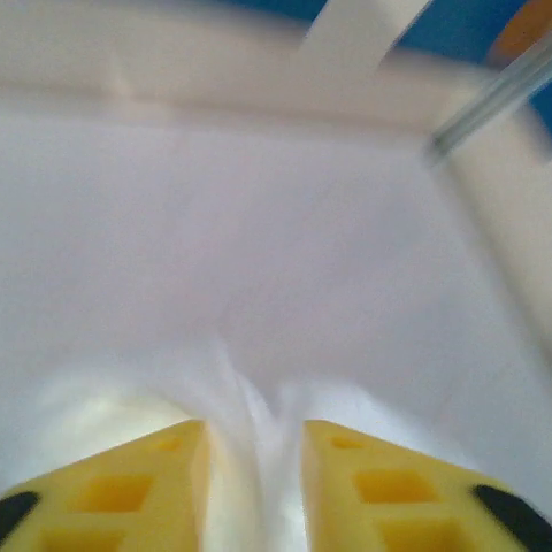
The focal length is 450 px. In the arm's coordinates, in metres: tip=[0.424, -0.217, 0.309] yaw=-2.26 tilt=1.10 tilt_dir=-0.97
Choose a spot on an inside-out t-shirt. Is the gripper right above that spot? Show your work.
Inside-out t-shirt: at (250, 397)
Going straight down, the gripper lands at: (60, 529)
Error right in the picture ≈ 0.138 m
Error up in the picture ≈ 0.108 m
Picture right, in the arm's axes = (cos(yaw), sin(yaw)) = (cos(-2.26), sin(-2.26)) = (-0.636, -0.772)
Picture up, in the arm's axes = (-sin(yaw), cos(yaw)) = (0.772, -0.636)
Move = error right * picture right + error up * picture up = 0.138 * (-0.636, -0.772) + 0.108 * (0.772, -0.636) = (-0.004, -0.175) m
Target = tip + move = (0.424, -0.217) + (-0.004, -0.175) = (0.420, -0.392) m
Length of the move = sqrt((-0.004)^2 + (-0.175)^2) = 0.175 m
Lined up (within 0.02 m)? 0.175 >= 0.02, so no
